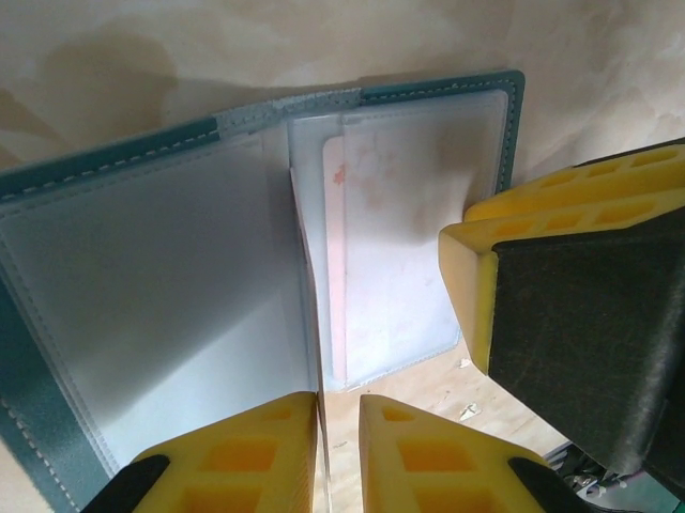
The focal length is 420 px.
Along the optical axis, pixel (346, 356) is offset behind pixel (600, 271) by 7.9 centimetres.
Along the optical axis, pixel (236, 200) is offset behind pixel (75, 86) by 2.5 centimetres.
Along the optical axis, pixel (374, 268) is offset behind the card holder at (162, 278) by 2.9 centimetres.
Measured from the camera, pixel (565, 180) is 12.6 centimetres away.
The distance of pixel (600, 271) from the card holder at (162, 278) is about 10.0 centimetres.
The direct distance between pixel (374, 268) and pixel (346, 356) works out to 3.7 centimetres.
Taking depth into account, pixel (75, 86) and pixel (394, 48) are 7.6 centimetres apart.
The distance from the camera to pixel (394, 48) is 11.1 centimetres.
